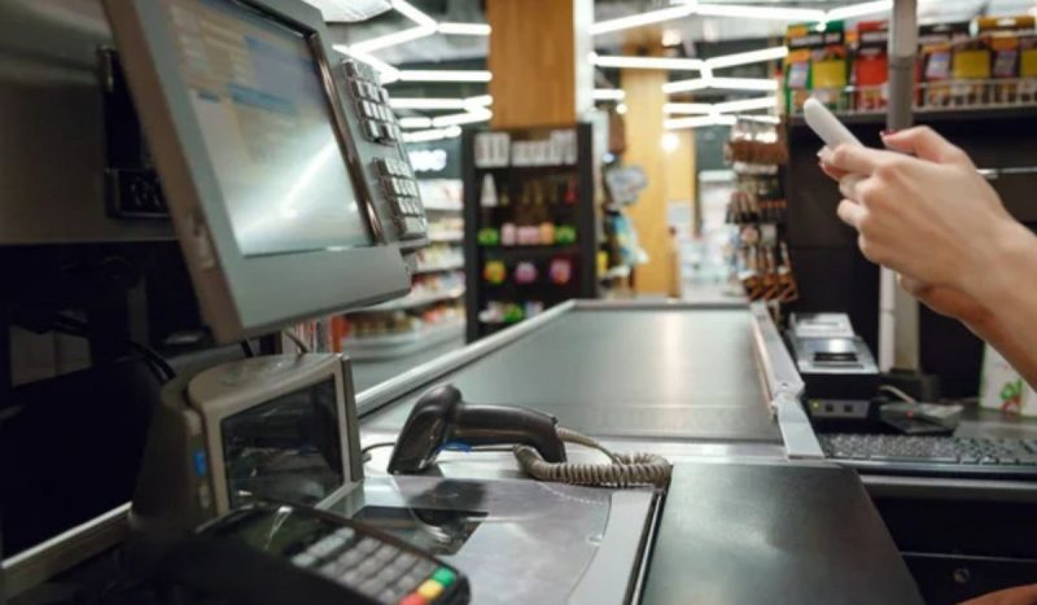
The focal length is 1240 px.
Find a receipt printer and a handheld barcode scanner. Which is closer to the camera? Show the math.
Receipt printer: at (831, 358), depth ≈ 181.0 cm
Handheld barcode scanner: at (517, 432), depth ≈ 121.3 cm
Compare the depths: 121.3 < 181.0
Closer: handheld barcode scanner
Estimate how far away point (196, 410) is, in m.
0.972
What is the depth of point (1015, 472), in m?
1.338
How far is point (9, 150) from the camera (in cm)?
97.9
